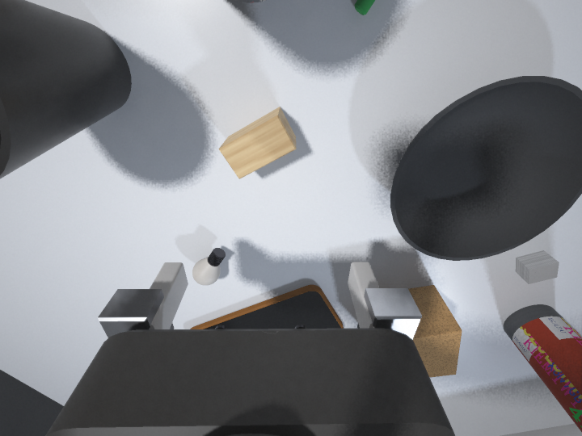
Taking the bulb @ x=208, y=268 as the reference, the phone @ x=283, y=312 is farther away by 45 millimeters.
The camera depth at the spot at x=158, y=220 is 232 millimeters.
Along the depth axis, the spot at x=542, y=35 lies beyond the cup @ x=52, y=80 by 55 millimeters.
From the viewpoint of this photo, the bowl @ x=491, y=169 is 204 millimeters away.
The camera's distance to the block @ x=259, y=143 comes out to 166 millimeters.
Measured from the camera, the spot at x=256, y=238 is 242 millimeters away.
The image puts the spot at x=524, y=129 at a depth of 184 millimeters.
